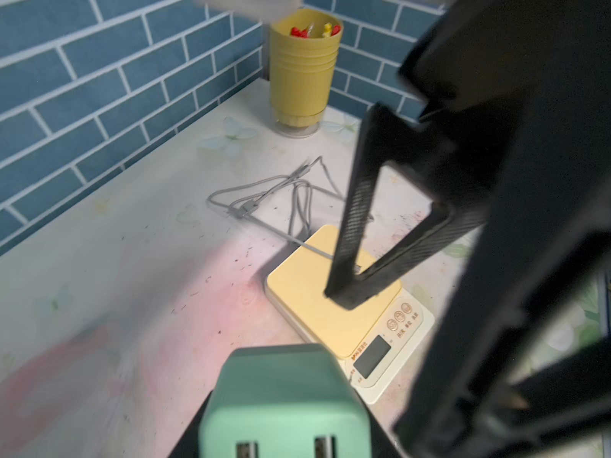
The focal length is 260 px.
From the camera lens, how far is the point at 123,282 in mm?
306

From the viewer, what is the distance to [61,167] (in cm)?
33.7

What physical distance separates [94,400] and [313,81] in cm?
48.7

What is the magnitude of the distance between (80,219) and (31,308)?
0.414 ft

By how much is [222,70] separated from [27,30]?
0.314m

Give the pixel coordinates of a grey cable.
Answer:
(281, 199)

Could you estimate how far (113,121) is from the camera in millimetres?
380

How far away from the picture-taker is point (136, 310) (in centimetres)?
28.9

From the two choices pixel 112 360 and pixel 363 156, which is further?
pixel 112 360

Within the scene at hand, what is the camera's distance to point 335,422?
0.063m

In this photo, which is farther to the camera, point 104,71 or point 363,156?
point 104,71

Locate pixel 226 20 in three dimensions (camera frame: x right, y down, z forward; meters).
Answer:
(-0.151, -0.363, 0.490)

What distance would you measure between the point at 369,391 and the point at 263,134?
0.433 m

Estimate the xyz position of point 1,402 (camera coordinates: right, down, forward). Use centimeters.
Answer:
(-30.8, 16.3, 22.1)

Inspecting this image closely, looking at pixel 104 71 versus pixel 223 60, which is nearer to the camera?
pixel 104 71

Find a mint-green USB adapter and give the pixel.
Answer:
[282,401]

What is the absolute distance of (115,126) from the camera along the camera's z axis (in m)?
0.386

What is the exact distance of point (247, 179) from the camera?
0.431 meters

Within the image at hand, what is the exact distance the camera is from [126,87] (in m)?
0.379
